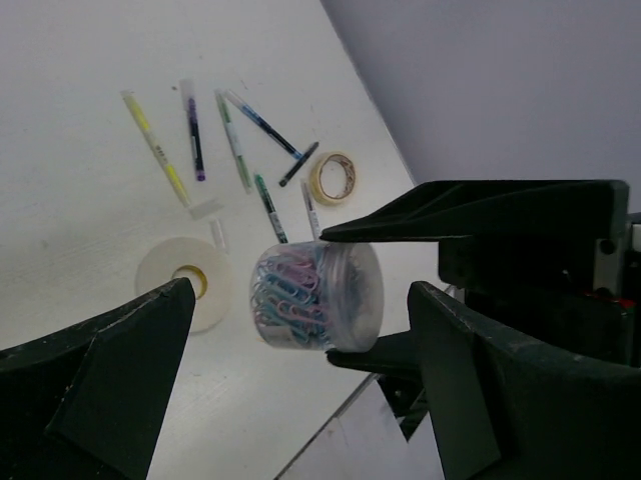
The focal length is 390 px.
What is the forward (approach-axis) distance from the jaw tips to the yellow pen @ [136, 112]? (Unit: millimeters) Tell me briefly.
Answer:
334 millimeters more.
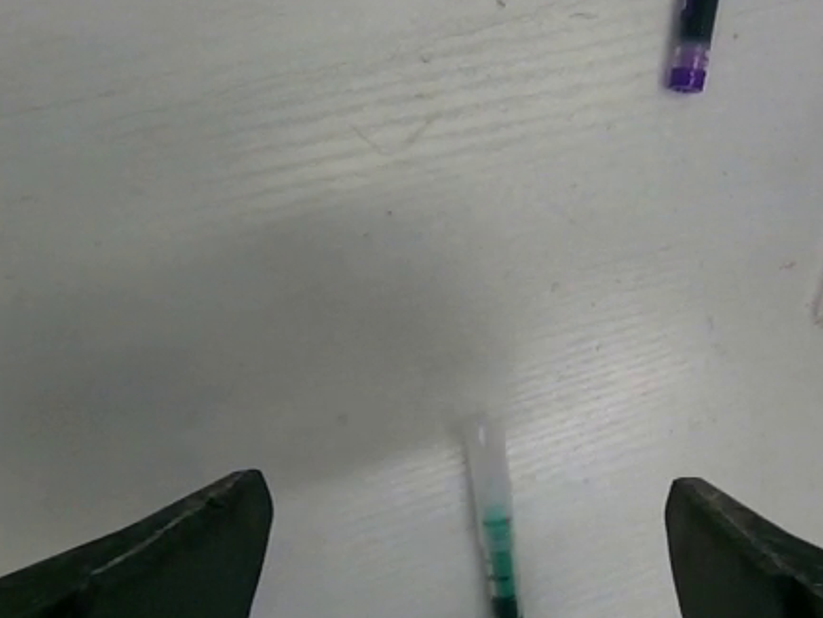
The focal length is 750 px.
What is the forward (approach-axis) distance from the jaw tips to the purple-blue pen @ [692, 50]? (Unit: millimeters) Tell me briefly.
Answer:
122 millimeters more.
